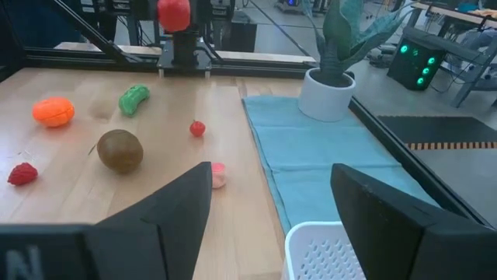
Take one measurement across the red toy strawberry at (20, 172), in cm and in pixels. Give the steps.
Real size: about 2.3 cm
Edges: (17, 165), (25, 183)
Size in pixels = sqrt((25 - 17)^2 + (183 - 165)^2) = 20 px
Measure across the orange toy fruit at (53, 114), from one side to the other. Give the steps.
Real size: about 4.6 cm
Edges: (53, 97), (53, 127)
Size in pixels = 127 - 97 = 30 px
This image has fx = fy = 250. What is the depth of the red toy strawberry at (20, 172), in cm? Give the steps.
Depth = focal length * real size / size in pixels = 250 * 2.3 / 20 = 28.8 cm
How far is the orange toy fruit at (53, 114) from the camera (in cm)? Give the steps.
Depth = focal length * real size / size in pixels = 250 * 4.6 / 30 = 38.3 cm
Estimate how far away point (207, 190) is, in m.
0.098
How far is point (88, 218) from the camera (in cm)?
27.7
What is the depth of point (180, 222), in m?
0.074
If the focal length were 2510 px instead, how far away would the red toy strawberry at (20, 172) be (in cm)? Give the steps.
Depth = focal length * real size / size in pixels = 2510 * 2.3 / 20 = 288.6 cm
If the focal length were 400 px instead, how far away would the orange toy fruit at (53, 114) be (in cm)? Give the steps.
Depth = focal length * real size / size in pixels = 400 * 4.6 / 30 = 61.3 cm
